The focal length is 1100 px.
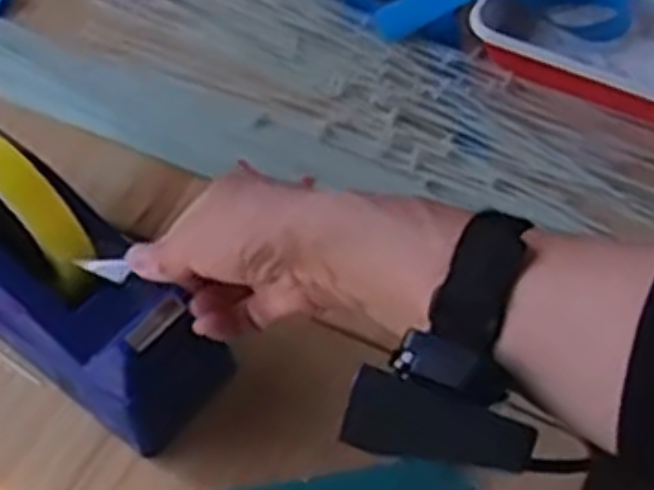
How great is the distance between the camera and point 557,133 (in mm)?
692

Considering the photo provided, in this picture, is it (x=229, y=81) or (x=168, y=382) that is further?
(x=229, y=81)

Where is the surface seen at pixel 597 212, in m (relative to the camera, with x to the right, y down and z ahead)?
(0.167, -0.020, 0.664)

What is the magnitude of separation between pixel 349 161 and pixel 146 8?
0.188 m

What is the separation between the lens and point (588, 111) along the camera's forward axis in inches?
27.85

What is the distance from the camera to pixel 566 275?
386mm

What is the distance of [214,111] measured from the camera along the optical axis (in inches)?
28.10

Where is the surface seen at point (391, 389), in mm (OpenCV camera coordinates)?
(23, 52, 394)

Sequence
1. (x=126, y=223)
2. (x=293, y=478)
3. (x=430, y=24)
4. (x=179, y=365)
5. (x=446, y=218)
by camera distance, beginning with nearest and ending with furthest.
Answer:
(x=446, y=218) < (x=179, y=365) < (x=293, y=478) < (x=126, y=223) < (x=430, y=24)

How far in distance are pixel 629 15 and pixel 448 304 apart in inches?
17.22

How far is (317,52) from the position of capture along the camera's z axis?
28.77 inches

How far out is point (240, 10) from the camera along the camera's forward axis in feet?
2.475

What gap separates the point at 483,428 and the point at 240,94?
387mm

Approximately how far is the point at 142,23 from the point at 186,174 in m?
0.131

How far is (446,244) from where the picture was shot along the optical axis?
409mm

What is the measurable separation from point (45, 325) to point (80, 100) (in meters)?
0.207

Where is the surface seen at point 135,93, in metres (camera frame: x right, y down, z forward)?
(-0.123, -0.098, 0.725)

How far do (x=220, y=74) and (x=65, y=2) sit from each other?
127mm

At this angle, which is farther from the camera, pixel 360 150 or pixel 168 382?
pixel 360 150

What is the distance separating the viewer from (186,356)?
0.532 metres

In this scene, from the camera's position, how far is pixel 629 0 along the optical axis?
75.6cm

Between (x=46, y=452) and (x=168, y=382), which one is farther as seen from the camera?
(x=46, y=452)

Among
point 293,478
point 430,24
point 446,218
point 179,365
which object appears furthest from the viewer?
point 430,24
